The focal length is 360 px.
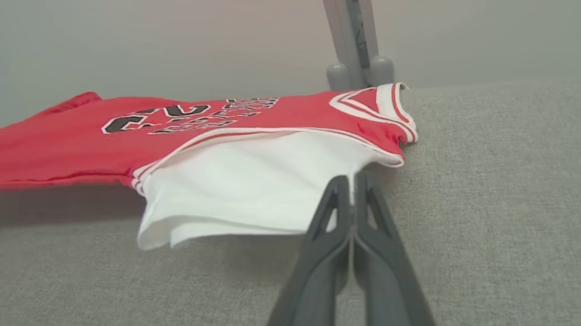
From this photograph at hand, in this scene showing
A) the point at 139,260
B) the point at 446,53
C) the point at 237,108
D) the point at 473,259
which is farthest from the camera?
the point at 446,53

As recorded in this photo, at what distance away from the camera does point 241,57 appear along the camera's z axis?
622mm

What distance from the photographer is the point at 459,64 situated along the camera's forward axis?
0.540 meters

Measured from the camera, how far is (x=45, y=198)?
34.6 cm

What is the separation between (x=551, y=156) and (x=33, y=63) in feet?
2.762

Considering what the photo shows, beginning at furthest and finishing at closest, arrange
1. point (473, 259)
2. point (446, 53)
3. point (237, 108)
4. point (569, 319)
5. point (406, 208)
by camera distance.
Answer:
point (446, 53), point (237, 108), point (406, 208), point (473, 259), point (569, 319)

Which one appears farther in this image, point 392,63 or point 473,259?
point 392,63

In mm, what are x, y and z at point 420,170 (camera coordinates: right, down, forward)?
(89, 5, 235)

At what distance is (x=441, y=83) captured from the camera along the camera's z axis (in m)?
0.573

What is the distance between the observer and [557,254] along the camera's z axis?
16.6 centimetres

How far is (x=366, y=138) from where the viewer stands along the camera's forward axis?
24.7 cm

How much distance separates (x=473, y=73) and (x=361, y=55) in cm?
18.8

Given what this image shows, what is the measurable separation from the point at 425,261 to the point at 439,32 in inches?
17.38

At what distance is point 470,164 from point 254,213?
5.91 inches

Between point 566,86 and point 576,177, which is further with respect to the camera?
point 566,86

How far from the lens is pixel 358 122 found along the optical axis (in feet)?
0.889

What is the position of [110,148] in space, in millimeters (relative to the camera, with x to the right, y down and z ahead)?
(-132, -11, 289)

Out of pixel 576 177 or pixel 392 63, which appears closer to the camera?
pixel 576 177

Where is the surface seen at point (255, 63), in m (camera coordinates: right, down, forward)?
(-0.059, -0.172, 0.625)

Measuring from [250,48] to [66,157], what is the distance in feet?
1.246

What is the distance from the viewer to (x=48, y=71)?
0.734 m

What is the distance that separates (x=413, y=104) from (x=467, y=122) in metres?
0.055

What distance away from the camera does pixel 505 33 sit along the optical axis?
48.3 cm
